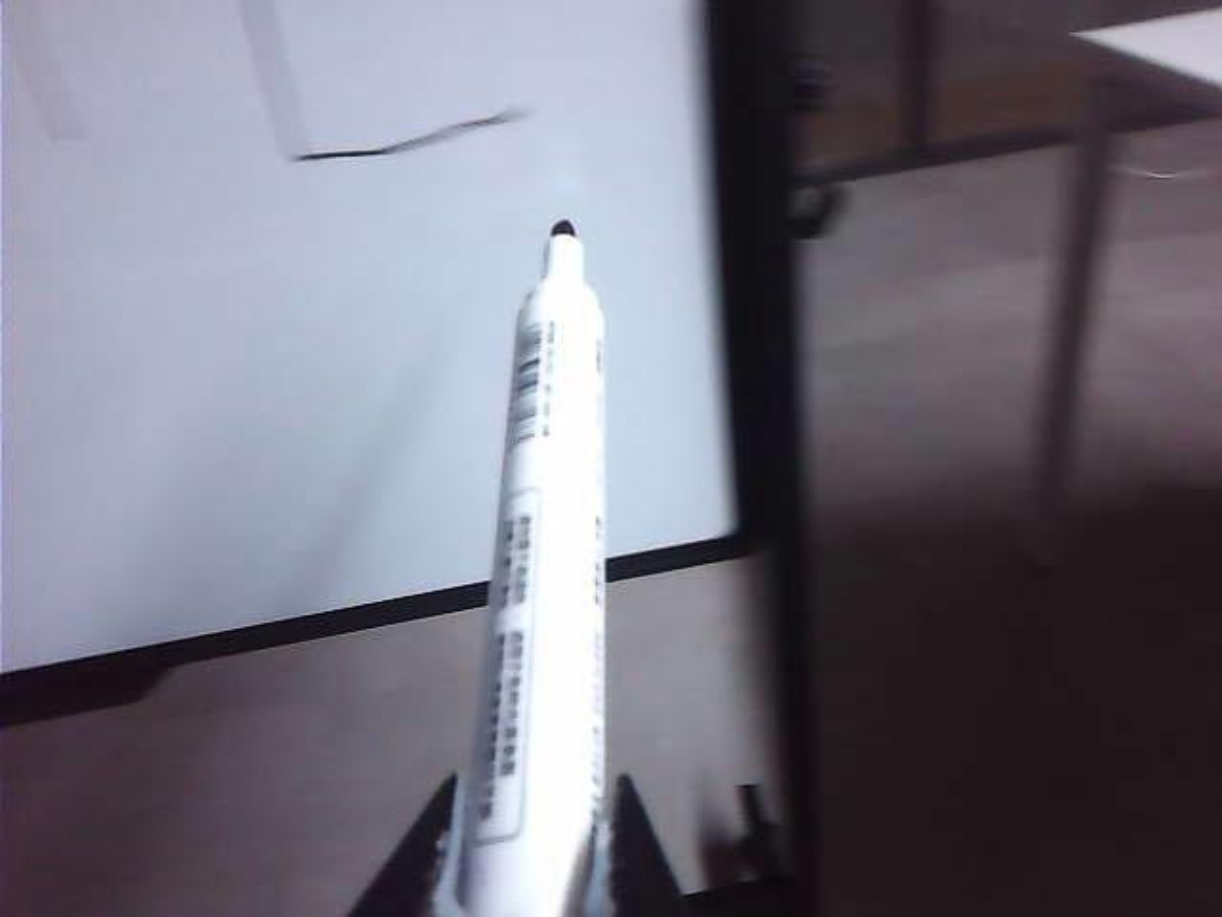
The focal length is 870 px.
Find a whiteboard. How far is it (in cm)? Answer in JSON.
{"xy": [256, 342], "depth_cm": 39.0}
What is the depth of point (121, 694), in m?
0.47
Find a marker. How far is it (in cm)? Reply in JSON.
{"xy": [531, 803], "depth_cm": 9.1}
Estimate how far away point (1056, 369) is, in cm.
122.1
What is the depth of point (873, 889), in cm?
103.0
